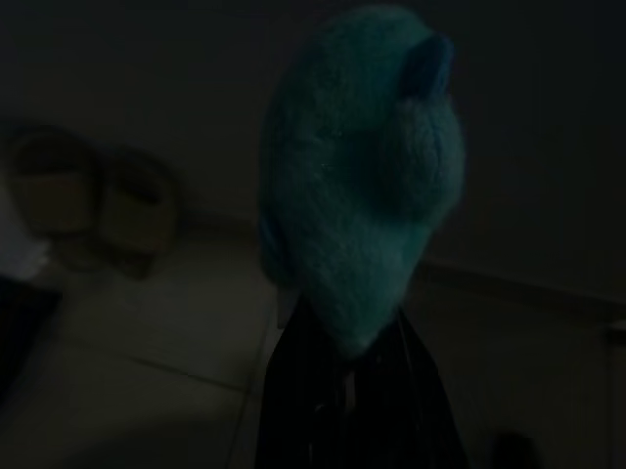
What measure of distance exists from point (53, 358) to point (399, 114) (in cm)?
89.4

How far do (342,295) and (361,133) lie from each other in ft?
0.10

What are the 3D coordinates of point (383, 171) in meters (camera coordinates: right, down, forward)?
(0.012, -0.012, 0.070)

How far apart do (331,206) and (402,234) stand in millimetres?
14

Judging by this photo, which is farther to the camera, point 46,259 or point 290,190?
point 46,259

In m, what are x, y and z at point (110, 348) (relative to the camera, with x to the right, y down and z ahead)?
(-0.394, 0.217, 0.747)

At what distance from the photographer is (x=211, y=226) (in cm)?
80.2

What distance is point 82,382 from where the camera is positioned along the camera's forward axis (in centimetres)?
73.7

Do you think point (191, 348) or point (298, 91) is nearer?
point (298, 91)

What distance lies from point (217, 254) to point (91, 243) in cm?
23.6

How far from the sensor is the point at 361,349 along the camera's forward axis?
0.07 m

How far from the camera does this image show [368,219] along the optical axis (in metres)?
0.07

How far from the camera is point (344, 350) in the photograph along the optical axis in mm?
71

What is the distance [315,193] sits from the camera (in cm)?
7.2

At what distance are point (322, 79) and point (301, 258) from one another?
37mm

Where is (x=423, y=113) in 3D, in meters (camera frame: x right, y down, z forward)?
(0.019, -0.021, 0.067)

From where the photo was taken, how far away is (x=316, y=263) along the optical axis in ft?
0.23

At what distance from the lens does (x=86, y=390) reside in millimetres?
734

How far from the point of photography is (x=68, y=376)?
74.0 cm
